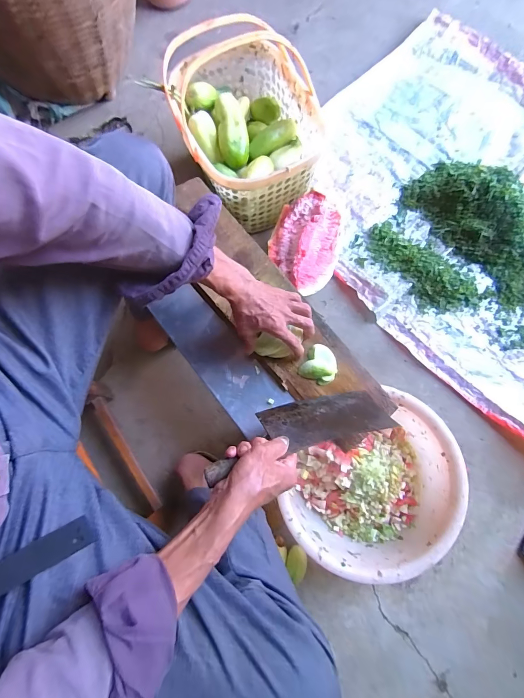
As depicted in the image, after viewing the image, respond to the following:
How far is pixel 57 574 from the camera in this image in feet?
1.157

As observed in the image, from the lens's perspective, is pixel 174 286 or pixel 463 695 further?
pixel 463 695

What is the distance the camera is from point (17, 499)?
337 mm

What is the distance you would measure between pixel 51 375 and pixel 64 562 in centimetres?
20.7

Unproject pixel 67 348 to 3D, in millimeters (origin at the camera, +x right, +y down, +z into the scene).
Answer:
(-251, -1, 430)

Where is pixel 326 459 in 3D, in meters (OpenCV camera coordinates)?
(0.140, 0.241, 0.721)

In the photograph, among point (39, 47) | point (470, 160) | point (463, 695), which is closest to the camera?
point (463, 695)

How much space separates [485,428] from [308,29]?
1.342 metres

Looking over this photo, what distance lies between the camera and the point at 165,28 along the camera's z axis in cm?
109.7

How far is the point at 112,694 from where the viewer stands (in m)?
0.262

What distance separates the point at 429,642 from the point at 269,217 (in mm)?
1030

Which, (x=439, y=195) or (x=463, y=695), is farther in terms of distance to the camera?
(x=439, y=195)

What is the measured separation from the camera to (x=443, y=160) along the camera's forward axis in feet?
3.221

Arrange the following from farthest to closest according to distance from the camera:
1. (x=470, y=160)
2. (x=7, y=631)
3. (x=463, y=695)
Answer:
(x=470, y=160) → (x=463, y=695) → (x=7, y=631)

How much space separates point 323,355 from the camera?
60.5 cm

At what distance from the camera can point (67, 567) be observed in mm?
358

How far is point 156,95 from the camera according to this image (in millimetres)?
1034

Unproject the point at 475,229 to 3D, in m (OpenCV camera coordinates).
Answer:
(0.561, -0.314, 0.874)

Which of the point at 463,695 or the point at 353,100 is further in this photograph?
the point at 353,100

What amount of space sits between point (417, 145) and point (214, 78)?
2.012ft

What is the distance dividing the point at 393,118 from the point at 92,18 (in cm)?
84.7

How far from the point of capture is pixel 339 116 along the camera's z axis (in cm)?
101.5

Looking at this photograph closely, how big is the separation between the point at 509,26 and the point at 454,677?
6.313ft
